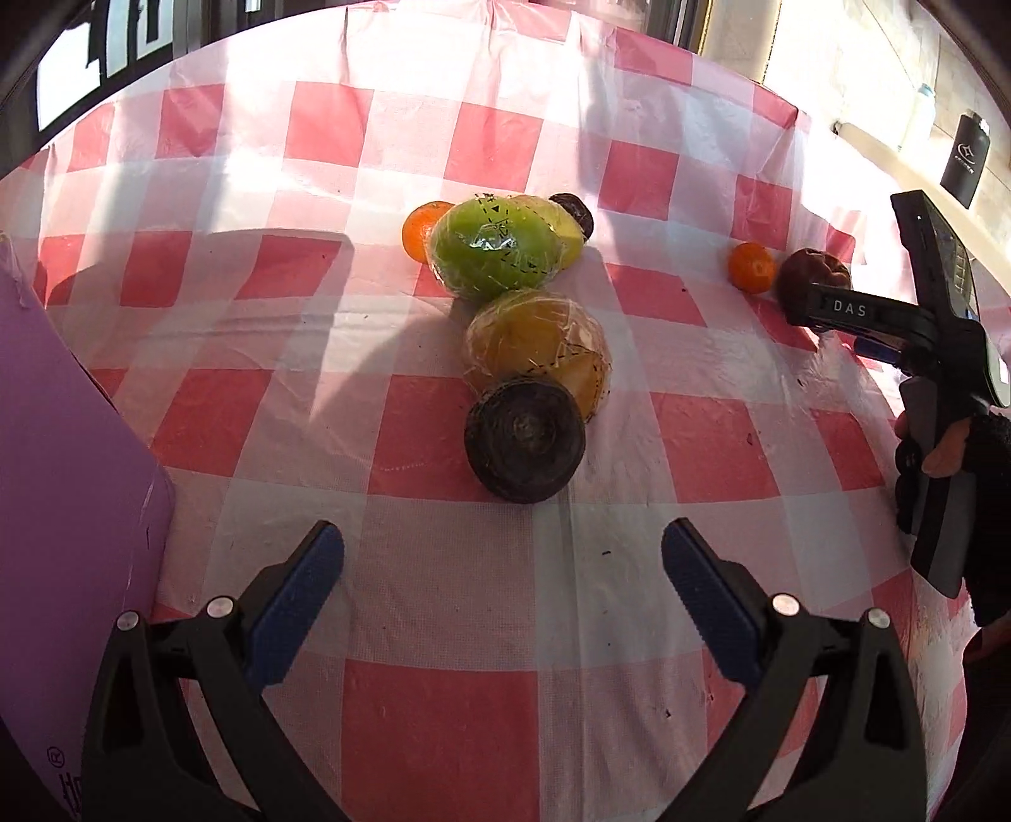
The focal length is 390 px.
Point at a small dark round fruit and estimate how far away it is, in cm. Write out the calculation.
Location: (524, 435)
Edge pixels: (501, 384), (551, 495)
Apparent span = sqrt((551 - 501)^2 + (495 - 384)^2) = 122 px
Physical span: about 3.8 cm
Distance from the camera = focal length * physical span / apparent span = 390 * 3.8 / 122 = 12.1 cm
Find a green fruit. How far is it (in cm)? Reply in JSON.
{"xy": [490, 246], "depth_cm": 15.1}
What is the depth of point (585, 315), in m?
0.15
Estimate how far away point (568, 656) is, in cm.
10.0
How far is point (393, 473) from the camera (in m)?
0.13
